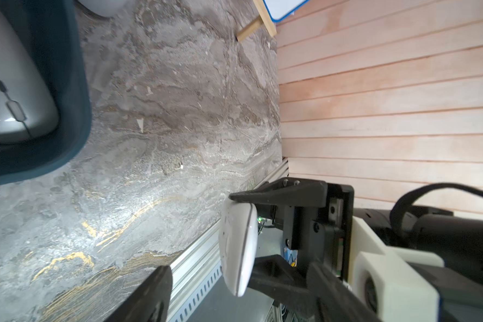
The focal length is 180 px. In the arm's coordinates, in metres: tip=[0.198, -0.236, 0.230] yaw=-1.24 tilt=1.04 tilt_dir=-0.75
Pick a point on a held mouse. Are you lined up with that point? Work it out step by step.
Held mouse: at (237, 240)
Spot straight below the gripper: (85, 207)
Gap right in the image ≈ 0.028 m
Gap up in the image ≈ 0.000 m
Image right, in the arm's axes = (cos(yaw), sin(yaw)) = (cos(-1.24), sin(-1.24)) = (0.325, -0.946)
Image up, in the arm's axes = (-sin(yaw), cos(yaw)) = (0.946, 0.325)
Move = gap right × image right + gap up × image up = 0.028 × (0.325, -0.946) + 0.000 × (0.946, 0.325) = (0.009, -0.026) m
Target = tip + move = (0.198, -0.236) + (0.009, -0.026) = (0.207, -0.262) m
Distance to move = √(0.009² + (-0.026)²) = 0.028 m
Lined up (within 0.02 m)? 0.028 ≥ 0.02, so no
